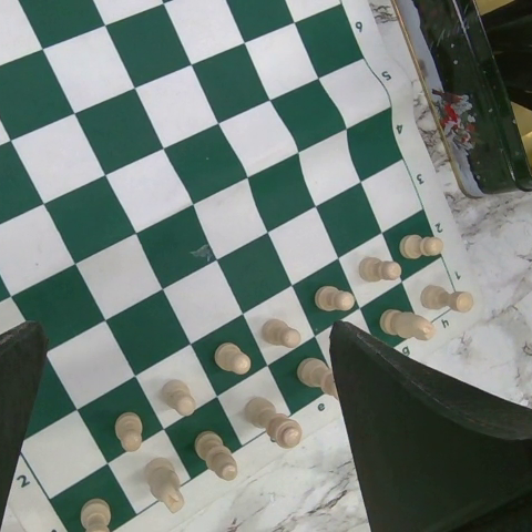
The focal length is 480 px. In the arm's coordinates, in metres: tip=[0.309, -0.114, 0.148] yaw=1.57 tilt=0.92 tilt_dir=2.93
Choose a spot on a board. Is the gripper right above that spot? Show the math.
Board: at (109, 169)
Spot straight below the gripper: (131, 307)
Gap right in the image ≈ -0.013 m
Gap up in the image ≈ 0.078 m
Image right, in the arm's axes = (cos(yaw), sin(yaw)) = (cos(1.57), sin(1.57)) = (0.001, 1.000)
Image up, in the arm's axes = (-sin(yaw), cos(yaw)) = (-1.000, 0.001)
Move = gap right * image right + gap up * image up = -0.013 * (0.001, 1.000) + 0.078 * (-1.000, 0.001) = (-0.078, -0.013) m
Target = tip + move = (0.309, -0.114) + (-0.078, -0.013) = (0.231, -0.127) m
Length of the move = sqrt((-0.078)^2 + (-0.013)^2) = 0.079 m
Lined up (within 0.02 m)? 0.079 >= 0.02, so no
